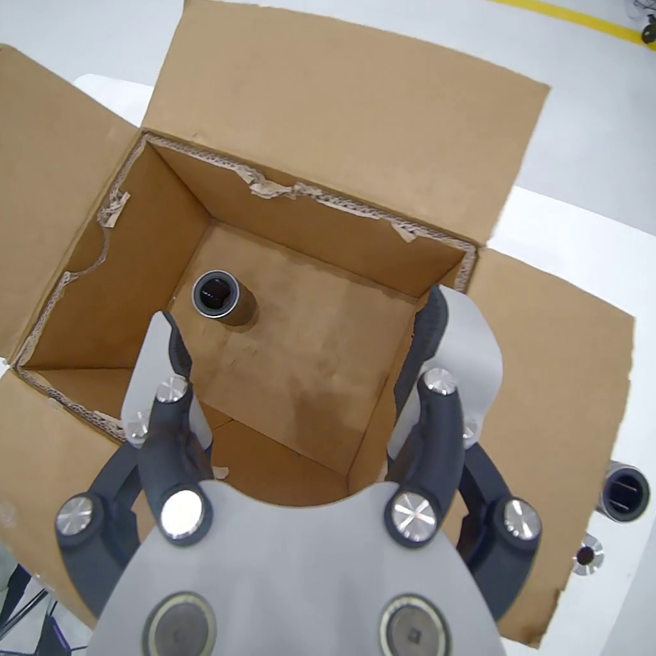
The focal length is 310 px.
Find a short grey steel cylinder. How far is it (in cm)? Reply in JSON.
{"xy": [232, 296], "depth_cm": 31.3}
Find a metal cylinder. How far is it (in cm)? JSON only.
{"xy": [626, 494], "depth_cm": 24.8}
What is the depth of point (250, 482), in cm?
23.2
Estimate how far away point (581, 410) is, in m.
0.184
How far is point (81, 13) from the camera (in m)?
1.482
